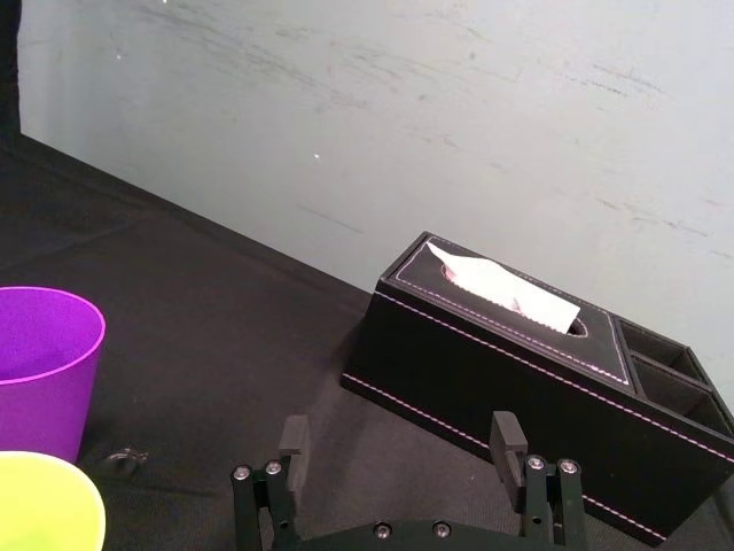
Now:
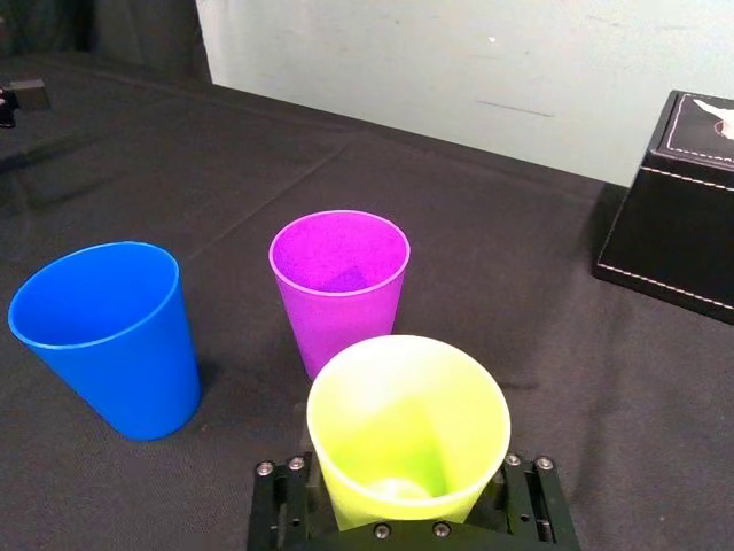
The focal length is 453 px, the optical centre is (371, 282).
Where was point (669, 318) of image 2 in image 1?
[394, 430]
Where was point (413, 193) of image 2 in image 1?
[190, 281]
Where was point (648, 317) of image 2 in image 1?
[376, 428]
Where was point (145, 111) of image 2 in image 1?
out of view
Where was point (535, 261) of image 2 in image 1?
[289, 364]
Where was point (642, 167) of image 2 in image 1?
[375, 291]
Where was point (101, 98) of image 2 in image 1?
out of view
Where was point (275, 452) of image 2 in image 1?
out of view
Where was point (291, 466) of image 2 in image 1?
out of view
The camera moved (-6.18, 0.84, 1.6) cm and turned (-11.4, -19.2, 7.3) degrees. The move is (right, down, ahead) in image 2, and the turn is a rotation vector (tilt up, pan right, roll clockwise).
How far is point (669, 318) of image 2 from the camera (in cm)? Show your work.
In image 1: (394, 430)
Lens distortion: small
Without the rotation = (394, 430) rotated by (11.4, 19.2, -7.3) degrees = (565, 328)
Parallax in x = 565 - 669 = -104 px
Pixels from centre = 565 - 371 = 194 px
Depth = (focal length * move right - pixels from centre * move ahead) / parallax = (453 * (-6.18) - 194 * 1.6) / (-104) = (-2799.54 - 310.4) / (-104) = -3109.94 / (-104) = 29.9 cm
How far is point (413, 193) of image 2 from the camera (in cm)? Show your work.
In image 1: (190, 281)
Lens distortion: small
Without the rotation = (190, 281) rotated by (11.4, 19.2, -7.3) degrees = (345, 205)
Parallax in x = 345 - 413 = -68 px
Pixels from centre = 345 - 371 = -26 px
Depth = (focal length * move right - pixels from centre * move ahead) / parallax = (453 * (-6.18) - (-26) * 1.6) / (-68) = (-2799.54 - (-41.6)) / (-68) = -2757.94 / (-68) = 40.6 cm
